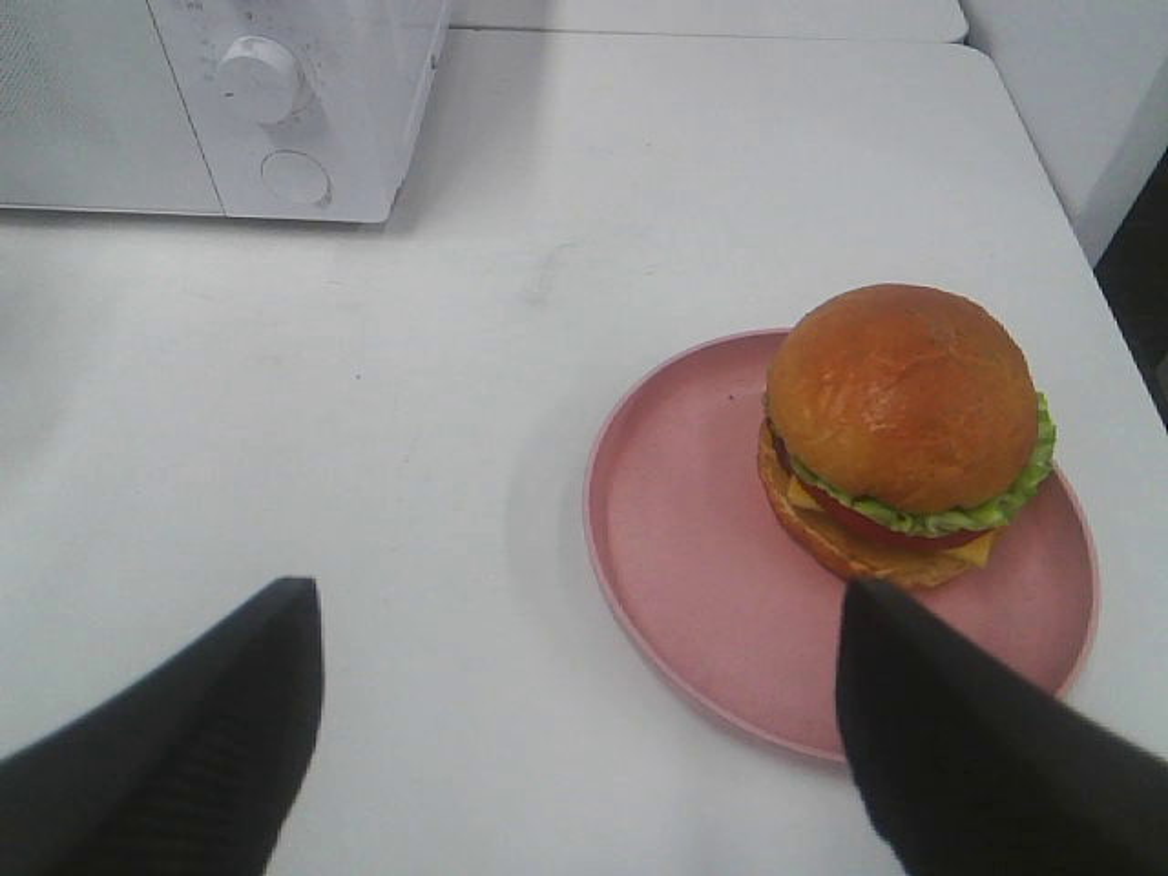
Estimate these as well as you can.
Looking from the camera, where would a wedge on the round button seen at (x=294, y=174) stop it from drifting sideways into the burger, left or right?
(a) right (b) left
a

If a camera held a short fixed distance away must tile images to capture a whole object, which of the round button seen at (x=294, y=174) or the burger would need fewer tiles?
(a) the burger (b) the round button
b

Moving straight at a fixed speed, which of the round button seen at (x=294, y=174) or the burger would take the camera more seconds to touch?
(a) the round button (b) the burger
a

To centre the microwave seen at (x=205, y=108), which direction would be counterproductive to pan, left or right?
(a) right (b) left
a

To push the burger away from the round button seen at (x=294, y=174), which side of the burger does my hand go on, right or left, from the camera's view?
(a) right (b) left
b

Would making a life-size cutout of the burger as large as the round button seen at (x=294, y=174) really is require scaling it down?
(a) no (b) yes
b

